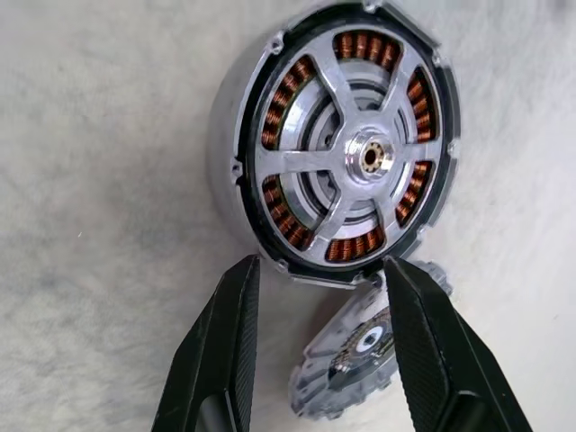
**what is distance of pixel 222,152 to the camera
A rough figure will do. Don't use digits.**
Ten centimetres

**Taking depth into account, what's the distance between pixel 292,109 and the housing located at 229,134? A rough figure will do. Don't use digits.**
Two centimetres

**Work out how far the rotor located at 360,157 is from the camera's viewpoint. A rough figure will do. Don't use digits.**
Eleven centimetres

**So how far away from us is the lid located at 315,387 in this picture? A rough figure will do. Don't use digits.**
Fourteen centimetres

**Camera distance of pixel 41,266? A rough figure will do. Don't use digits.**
Nine centimetres

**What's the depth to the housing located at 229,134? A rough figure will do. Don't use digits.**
Ten centimetres

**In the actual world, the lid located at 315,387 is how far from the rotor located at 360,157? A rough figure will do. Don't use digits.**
Nine centimetres

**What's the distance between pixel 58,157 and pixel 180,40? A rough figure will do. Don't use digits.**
Four centimetres

